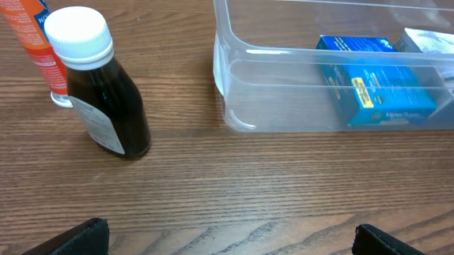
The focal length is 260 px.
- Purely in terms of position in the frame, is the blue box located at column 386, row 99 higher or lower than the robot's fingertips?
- higher
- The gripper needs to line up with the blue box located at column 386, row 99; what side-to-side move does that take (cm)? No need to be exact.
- right by 14cm
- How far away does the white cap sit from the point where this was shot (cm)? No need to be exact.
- around 13cm
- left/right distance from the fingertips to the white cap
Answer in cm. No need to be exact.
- left by 8cm
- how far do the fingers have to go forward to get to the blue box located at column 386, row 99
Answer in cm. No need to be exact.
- around 15cm
